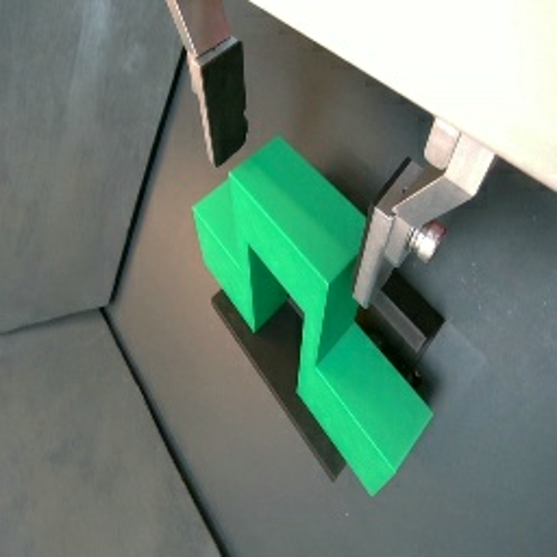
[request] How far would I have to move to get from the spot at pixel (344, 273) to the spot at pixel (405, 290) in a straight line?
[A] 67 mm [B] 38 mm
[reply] A
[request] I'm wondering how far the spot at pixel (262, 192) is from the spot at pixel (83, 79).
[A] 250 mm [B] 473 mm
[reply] A
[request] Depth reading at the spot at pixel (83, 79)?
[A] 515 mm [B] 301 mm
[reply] B
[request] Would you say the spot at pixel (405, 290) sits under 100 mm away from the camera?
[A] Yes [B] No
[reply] B
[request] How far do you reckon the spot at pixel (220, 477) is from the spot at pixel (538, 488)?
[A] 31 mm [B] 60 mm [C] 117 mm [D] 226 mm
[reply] D
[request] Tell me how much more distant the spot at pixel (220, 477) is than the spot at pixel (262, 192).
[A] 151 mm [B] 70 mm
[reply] A
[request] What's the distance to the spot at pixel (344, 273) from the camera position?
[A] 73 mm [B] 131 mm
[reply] B
